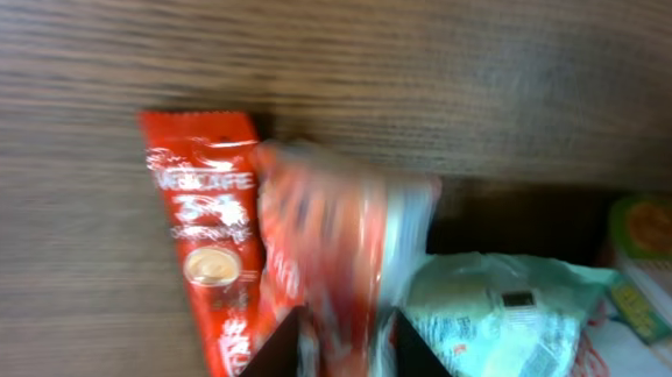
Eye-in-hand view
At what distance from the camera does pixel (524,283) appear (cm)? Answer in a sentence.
The distance between the lens and pixel (524,283) is 13.0 centimeters.

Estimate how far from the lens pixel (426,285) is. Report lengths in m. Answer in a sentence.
The z-distance from the camera to pixel (426,285) is 0.130 meters.

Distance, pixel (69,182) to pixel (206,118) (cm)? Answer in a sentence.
Pixel (206,118) lies at a distance from pixel (69,182) of about 5.3 centimeters.

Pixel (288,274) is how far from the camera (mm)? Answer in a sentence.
From the lens, pixel (288,274) is about 101 millimeters away.

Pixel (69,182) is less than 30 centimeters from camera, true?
yes

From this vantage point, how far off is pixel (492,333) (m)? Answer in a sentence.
The distance between the lens and pixel (492,333) is 0.126 meters.

